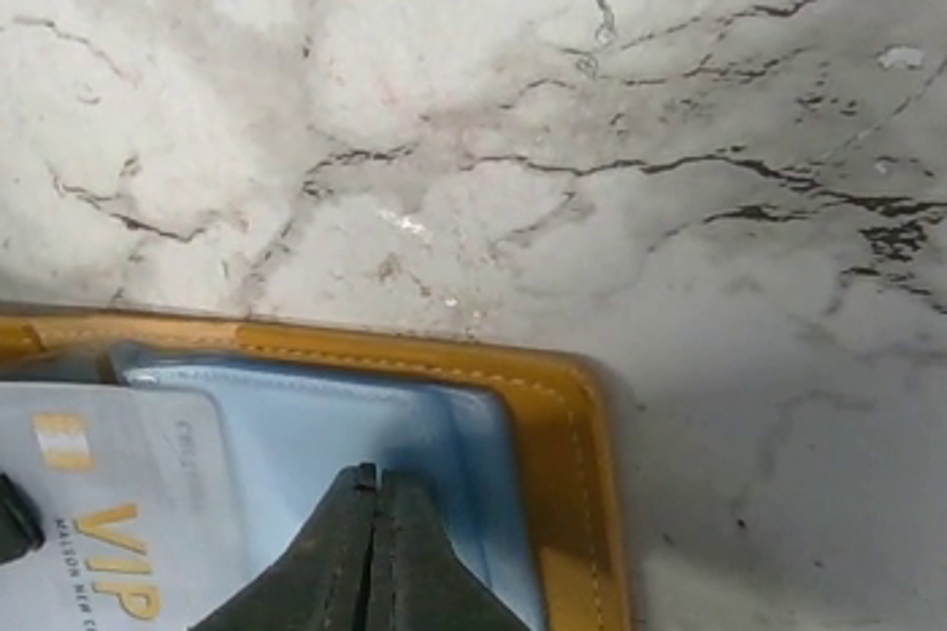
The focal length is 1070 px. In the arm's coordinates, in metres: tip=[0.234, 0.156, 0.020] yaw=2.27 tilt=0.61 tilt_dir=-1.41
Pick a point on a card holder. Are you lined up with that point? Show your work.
Card holder: pixel (572, 472)
Where the gripper would land if lowered vertically: (422, 458)
Error right in the image: about 0.025 m
Error up in the image: about 0.009 m
Image right, in the arm's axes = (cos(yaw), sin(yaw)) = (cos(2.27), sin(2.27)) = (-0.644, 0.765)
Image up, in the arm's axes = (-sin(yaw), cos(yaw)) = (-0.765, -0.644)
Move = error right * image right + error up * image up = 0.025 * (-0.644, 0.765) + 0.009 * (-0.765, -0.644) = (-0.023, 0.013) m
New position = tip + move = (0.234, 0.156) + (-0.023, 0.013) = (0.211, 0.169) m
Length of the move = sqrt((-0.023)^2 + 0.013^2) = 0.026 m
Lined up (within 0.02 m)? 0.026 >= 0.02, so no
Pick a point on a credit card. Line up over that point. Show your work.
Credit card: pixel (93, 486)
Where the gripper would land if lowered vertically: (422, 458)
Error right in the image: about -0.054 m
Error up in the image: about -0.015 m
Image right, in the arm's axes = (cos(yaw), sin(yaw)) = (cos(2.27), sin(2.27)) = (-0.644, 0.765)
Image up, in the arm's axes = (-sin(yaw), cos(yaw)) = (-0.765, -0.644)
Move = error right * image right + error up * image up = -0.054 * (-0.644, 0.765) + (-0.015) * (-0.765, -0.644) = (0.046, -0.032) m
New position = tip + move = (0.234, 0.156) + (0.046, -0.032) = (0.280, 0.124) m
Length of the move = sqrt(0.046^2 + (-0.032)^2) = 0.056 m
Lined up before moving (within 0.02 m)? 0.056 >= 0.02, so no
